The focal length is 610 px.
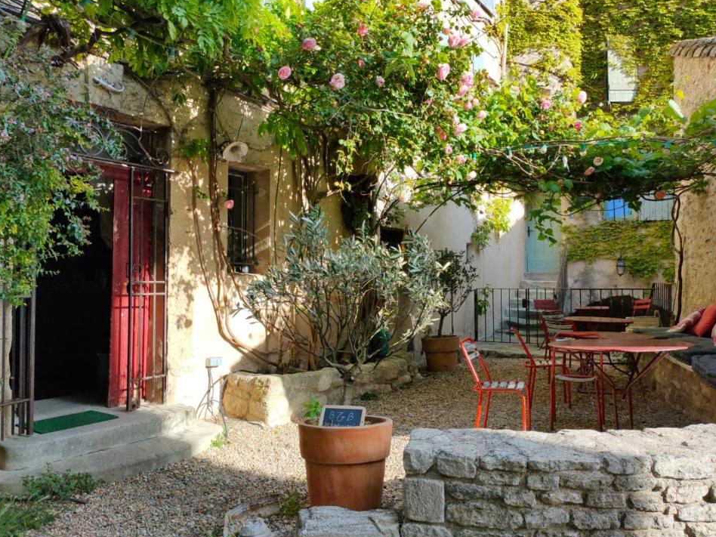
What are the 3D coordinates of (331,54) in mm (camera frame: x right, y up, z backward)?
(-219, 1795, -5106)

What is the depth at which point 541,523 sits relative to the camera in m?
2.74

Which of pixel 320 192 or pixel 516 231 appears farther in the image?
pixel 516 231

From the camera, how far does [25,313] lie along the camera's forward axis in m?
4.12

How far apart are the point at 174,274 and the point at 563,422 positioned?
12.2 feet

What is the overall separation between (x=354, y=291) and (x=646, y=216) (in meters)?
12.2

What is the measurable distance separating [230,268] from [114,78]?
6.44 ft

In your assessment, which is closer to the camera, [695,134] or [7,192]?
[7,192]

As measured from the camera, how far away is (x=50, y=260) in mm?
6406

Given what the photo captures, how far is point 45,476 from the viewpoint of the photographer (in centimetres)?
368

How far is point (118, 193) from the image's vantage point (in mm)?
5009

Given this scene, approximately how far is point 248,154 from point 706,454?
463cm

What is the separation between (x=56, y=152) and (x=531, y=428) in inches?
166

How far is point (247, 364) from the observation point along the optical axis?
238 inches

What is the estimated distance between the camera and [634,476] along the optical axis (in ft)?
9.01

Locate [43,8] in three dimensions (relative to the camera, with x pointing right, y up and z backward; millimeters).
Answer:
(-2154, 1779, -4169)

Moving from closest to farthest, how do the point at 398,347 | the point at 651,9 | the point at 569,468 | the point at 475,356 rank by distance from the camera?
the point at 569,468 → the point at 475,356 → the point at 398,347 → the point at 651,9

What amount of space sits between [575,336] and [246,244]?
11.8 feet

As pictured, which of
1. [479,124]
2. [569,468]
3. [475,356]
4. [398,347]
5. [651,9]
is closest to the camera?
[569,468]

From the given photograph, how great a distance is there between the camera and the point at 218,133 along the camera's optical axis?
5.68 m

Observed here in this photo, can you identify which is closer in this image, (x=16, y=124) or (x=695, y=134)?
(x=16, y=124)

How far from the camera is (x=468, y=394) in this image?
6934mm

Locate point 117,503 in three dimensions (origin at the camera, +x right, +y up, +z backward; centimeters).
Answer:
(-144, -140, -363)
